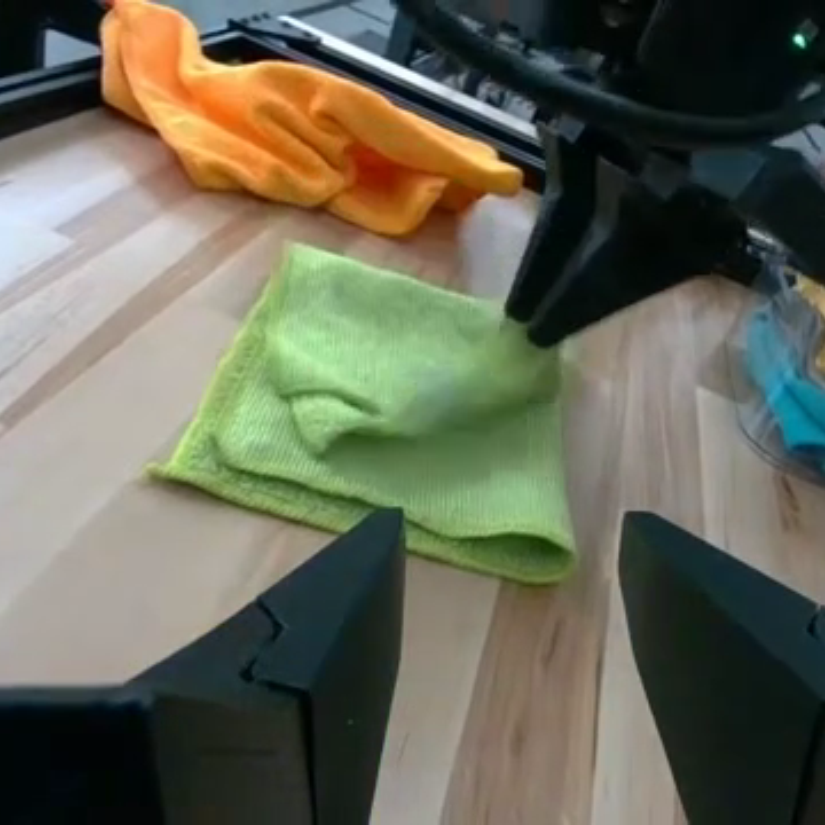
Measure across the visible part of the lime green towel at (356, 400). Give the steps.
True size ~ 15.3 cm
Edges: (221, 360), (559, 460)
Size in the image = sqrt((559 - 221)**2 + (460 - 360)**2) = 352 px
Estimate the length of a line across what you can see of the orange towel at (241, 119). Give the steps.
True size ~ 23.4 cm
Edges: (101, 64), (460, 207)
Size in the image = sqrt((460 - 101)**2 + (207 - 64)**2) = 386 px
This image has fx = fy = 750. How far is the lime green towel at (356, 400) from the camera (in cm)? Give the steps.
Depth = focal length * true size / size in the image = 750 * 15.3 / 352 = 32.6 cm
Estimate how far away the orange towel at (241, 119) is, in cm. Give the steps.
Depth = focal length * true size / size in the image = 750 * 23.4 / 386 = 45.5 cm
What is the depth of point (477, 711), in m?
0.235
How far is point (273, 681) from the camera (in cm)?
5.9
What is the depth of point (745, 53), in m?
0.226
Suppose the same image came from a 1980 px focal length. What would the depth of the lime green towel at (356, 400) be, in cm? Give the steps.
Depth = focal length * true size / size in the image = 1980 * 15.3 / 352 = 86.1 cm
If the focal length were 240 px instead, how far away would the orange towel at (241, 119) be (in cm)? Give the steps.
Depth = focal length * true size / size in the image = 240 * 23.4 / 386 = 14.5 cm
